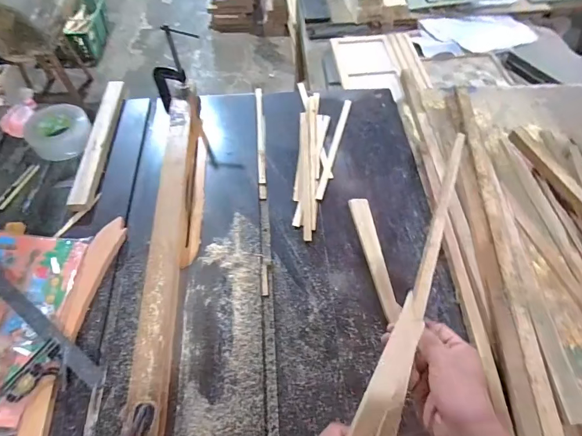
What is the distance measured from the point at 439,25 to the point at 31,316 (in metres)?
1.473

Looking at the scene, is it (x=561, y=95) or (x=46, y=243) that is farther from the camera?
(x=561, y=95)

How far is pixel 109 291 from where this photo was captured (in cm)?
63.2

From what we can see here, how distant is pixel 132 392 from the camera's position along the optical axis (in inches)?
20.10

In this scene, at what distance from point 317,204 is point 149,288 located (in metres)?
0.349

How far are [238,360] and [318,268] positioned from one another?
0.208m

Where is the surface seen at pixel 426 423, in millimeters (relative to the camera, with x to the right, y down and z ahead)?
(147, 224, 408)

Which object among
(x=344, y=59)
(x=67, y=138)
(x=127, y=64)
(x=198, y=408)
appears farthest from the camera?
(x=127, y=64)

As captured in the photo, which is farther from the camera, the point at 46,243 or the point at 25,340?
the point at 46,243

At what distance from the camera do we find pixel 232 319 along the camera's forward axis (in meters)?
0.611

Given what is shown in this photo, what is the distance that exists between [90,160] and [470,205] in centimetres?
76.2

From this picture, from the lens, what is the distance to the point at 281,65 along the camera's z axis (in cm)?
234.9

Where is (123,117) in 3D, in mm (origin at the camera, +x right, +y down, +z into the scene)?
(-395, -235, 848)

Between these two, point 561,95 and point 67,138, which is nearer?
point 67,138

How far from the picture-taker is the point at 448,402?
37.8 cm

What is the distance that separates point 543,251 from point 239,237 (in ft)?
1.845

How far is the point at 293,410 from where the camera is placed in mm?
543

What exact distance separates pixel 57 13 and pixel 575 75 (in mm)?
1393

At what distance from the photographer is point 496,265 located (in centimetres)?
63.7

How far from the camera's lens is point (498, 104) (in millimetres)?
917

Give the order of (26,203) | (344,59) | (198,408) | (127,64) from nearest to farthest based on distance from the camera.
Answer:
(198,408) → (26,203) → (344,59) → (127,64)

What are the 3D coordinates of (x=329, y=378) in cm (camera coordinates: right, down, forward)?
(5.8, 24.6, 56.8)

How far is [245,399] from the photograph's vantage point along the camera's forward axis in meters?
0.547
